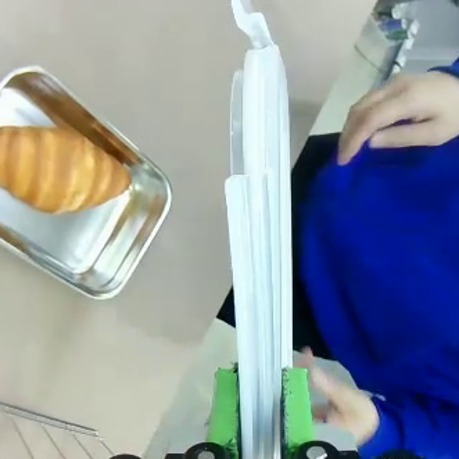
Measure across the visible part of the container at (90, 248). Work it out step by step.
Physical size ≈ 12.7 cm
Opposite edges: (15, 251), (102, 120)
Apparent size = √((102 - 15)² + (251 - 120)²) = 157 px
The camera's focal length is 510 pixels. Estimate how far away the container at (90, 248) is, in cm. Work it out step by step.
Depth = focal length × physical size / apparent size = 510 × 12.7 / 157 = 41.3 cm
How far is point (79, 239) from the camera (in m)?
0.428
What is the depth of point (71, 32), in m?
0.392
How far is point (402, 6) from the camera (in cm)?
191.2
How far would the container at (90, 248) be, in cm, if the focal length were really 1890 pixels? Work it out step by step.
Depth = focal length × physical size / apparent size = 1890 × 12.7 / 157 = 152.9 cm
